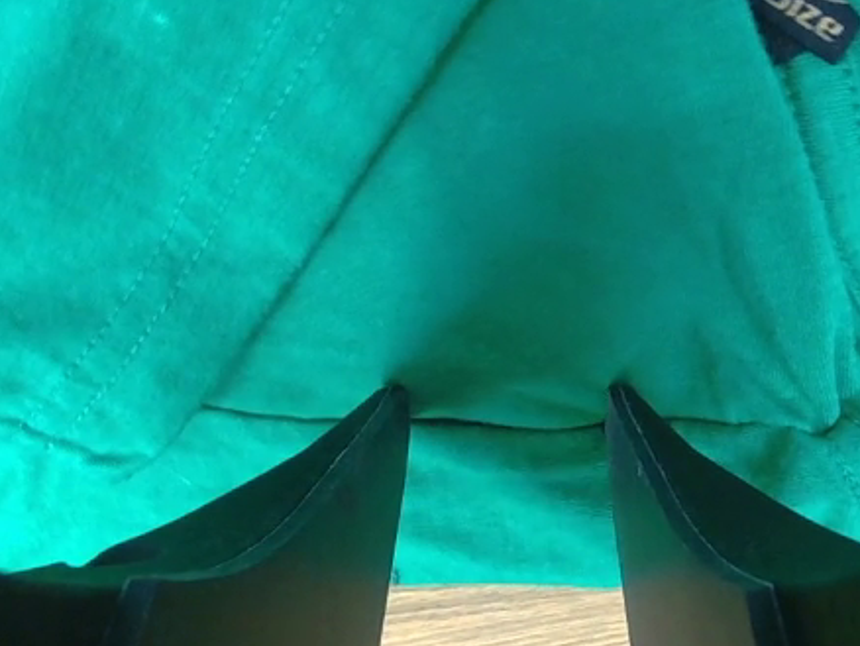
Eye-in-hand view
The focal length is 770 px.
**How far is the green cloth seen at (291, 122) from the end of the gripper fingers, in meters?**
0.064

